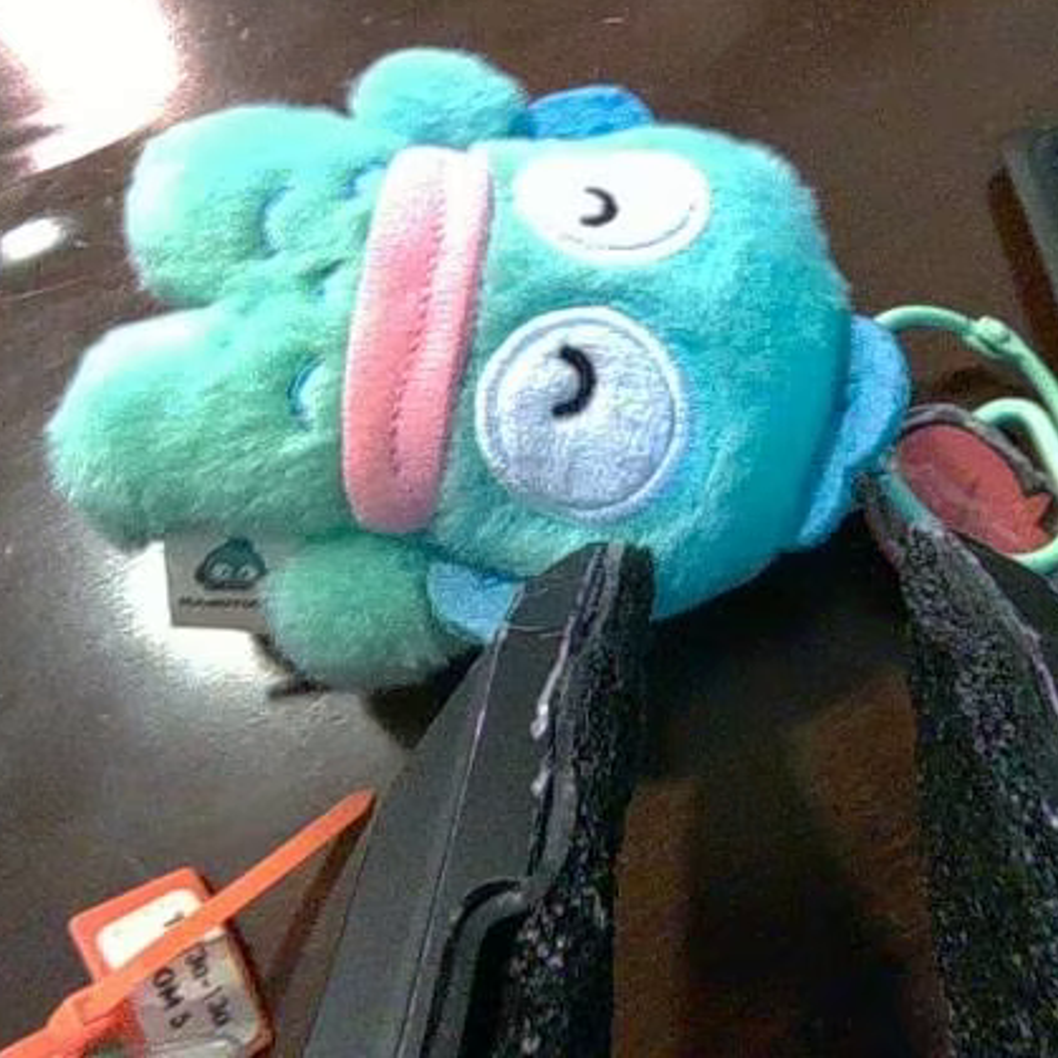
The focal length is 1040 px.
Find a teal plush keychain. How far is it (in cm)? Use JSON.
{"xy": [486, 364], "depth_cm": 11.1}
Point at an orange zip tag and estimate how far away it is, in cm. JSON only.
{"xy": [183, 968], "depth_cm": 11.4}
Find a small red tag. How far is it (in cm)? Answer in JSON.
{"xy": [970, 486], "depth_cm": 14.7}
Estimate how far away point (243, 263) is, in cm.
11.9
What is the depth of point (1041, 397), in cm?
15.6
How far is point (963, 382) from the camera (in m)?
0.160
